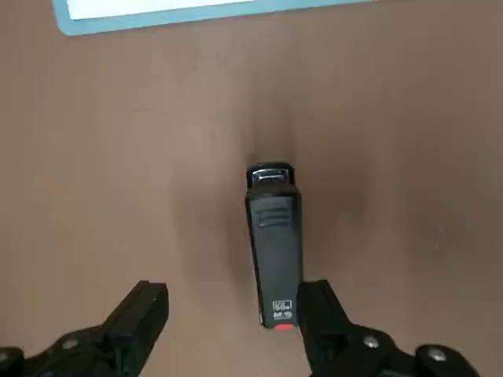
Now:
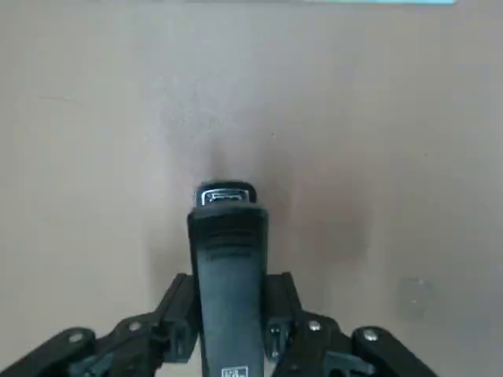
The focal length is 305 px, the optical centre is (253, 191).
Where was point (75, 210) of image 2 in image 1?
[161, 196]
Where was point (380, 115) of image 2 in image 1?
[400, 96]
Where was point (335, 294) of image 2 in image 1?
[370, 246]
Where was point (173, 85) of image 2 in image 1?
[227, 90]
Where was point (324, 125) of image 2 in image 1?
[353, 109]
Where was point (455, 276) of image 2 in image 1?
[471, 224]
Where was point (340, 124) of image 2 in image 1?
[366, 107]
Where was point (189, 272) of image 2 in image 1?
[252, 237]
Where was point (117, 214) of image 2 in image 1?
[193, 196]
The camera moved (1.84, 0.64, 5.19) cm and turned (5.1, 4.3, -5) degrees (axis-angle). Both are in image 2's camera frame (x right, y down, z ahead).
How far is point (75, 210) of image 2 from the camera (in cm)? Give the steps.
Same point in image 1: (161, 196)
Lens distortion: small
With the camera's turn undone = (161, 196) rotated by (-5.1, -4.3, 5) degrees = (134, 214)
Disparity in x = 134 - 75 = 59 px
Pixels from centre = 134 - 253 = -119 px
Depth = (focal length * move right - pixels from centre * move ahead) / disparity = (305 * 1.84 - (-119) * 5.19) / 59 = (561.2 - (-617.61)) / 59 = 1178.81 / 59 = 20.0 cm
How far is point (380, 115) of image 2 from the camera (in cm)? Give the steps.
Same point in image 1: (400, 96)
Lens distortion: small
With the camera's turn undone = (400, 96) rotated by (-5.1, -4.3, 5) degrees = (376, 139)
Disparity in y = 139 - 115 = 24 px
Pixels from centre = 139 - 191 = -52 px
Depth = (focal length * move down - pixels from centre * move ahead) / disparity = (305 * 0.64 - (-52) * 5.19) / 24 = (195.2 - (-269.88)) / 24 = 465.08 / 24 = 19.4 cm
